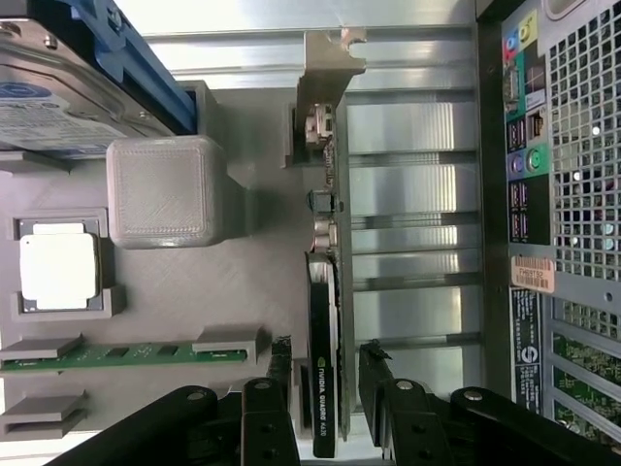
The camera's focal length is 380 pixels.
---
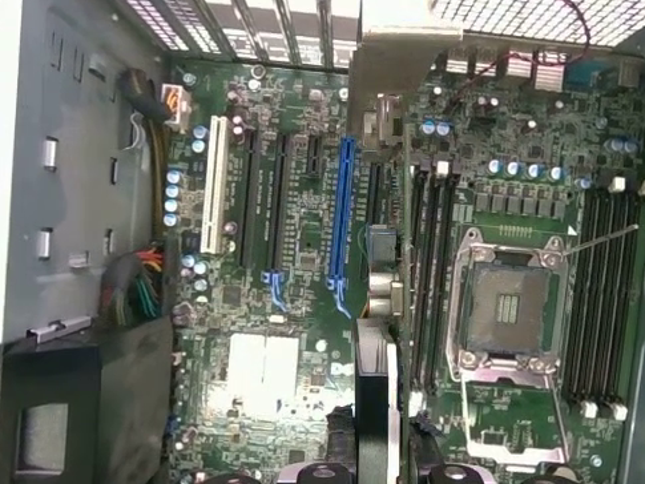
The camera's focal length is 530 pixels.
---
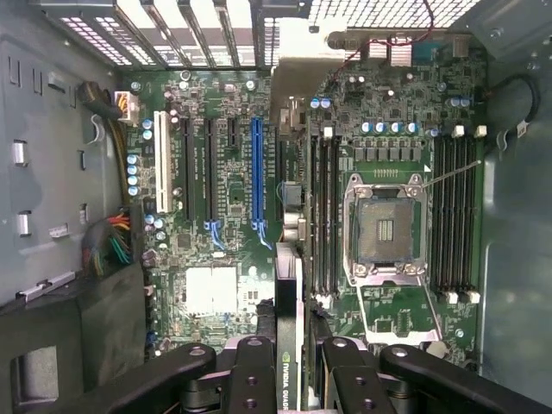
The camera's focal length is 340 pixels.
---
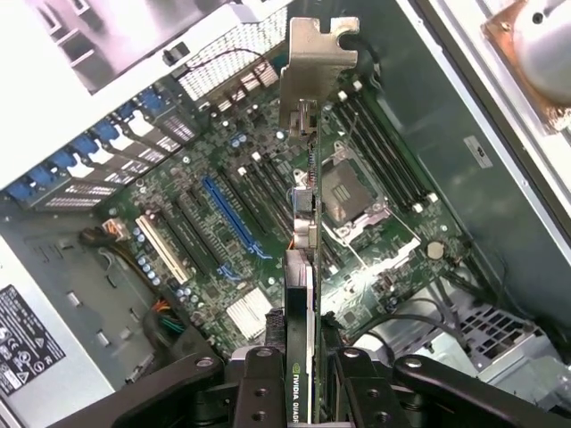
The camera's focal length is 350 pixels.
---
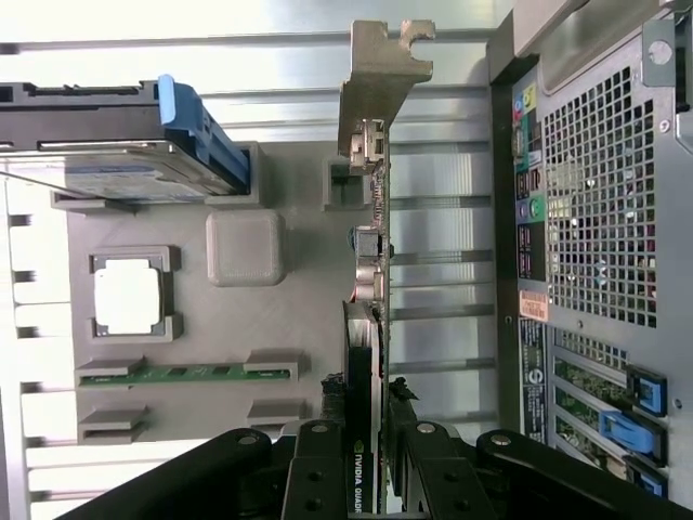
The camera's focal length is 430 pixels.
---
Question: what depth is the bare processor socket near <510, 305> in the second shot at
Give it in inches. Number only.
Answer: 13.3

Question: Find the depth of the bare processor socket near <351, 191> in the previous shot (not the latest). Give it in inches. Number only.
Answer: 15.4

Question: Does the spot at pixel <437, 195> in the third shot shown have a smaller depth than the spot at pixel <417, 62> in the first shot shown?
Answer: No

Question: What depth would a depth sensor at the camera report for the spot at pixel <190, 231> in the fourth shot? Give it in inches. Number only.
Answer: 15.3

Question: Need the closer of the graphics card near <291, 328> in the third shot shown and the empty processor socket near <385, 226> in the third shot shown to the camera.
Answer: graphics card

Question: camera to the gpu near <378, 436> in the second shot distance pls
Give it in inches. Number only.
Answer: 5.2

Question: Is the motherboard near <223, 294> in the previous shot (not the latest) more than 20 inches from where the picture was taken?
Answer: No

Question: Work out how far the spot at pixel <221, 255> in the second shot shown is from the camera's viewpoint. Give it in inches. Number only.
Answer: 13.5

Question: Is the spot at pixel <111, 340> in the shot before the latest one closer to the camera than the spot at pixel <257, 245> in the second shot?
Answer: Yes

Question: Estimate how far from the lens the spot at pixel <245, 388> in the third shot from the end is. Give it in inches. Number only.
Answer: 3.1

